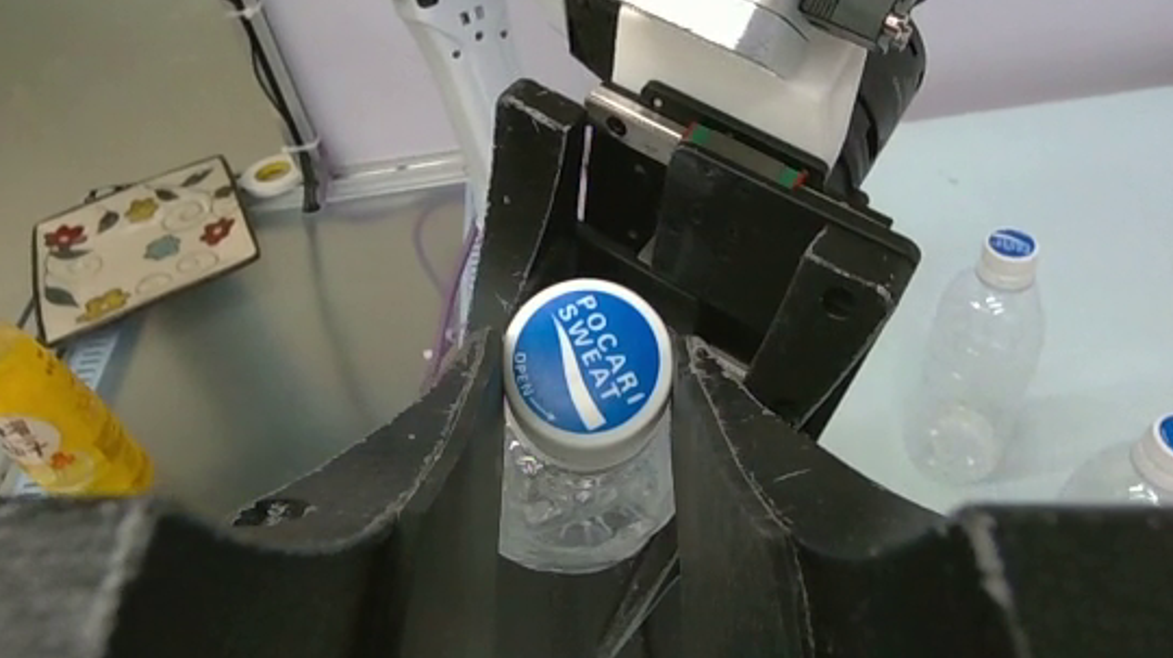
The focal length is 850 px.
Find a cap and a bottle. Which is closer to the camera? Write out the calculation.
Cap: at (585, 357), depth ~ 13.8 cm
Bottle: at (51, 422), depth ~ 58.1 cm
Depths: 13.8 < 58.1
Answer: cap
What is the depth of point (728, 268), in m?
0.209
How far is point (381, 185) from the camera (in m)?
0.939
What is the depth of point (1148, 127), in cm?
86.1
